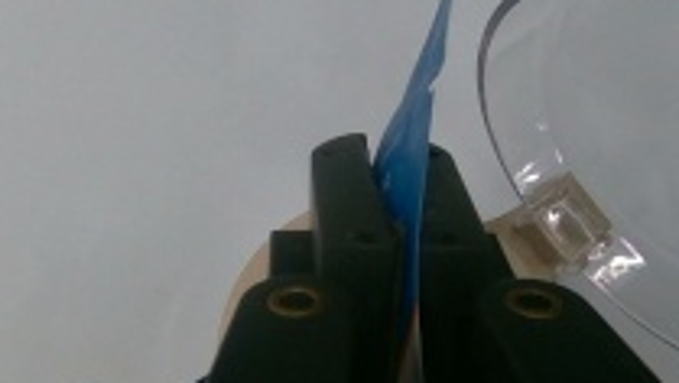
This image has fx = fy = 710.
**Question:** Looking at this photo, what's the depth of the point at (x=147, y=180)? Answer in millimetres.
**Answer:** 266 millimetres.

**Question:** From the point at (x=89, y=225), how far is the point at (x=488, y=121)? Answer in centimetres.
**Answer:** 17.7 centimetres.

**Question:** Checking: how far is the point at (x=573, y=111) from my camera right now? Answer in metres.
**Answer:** 0.137 metres.

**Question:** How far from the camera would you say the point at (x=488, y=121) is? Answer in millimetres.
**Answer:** 141 millimetres.

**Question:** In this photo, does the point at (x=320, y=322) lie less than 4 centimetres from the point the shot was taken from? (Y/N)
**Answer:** N.

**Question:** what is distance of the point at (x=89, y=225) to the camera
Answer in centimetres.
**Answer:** 26.5 centimetres.

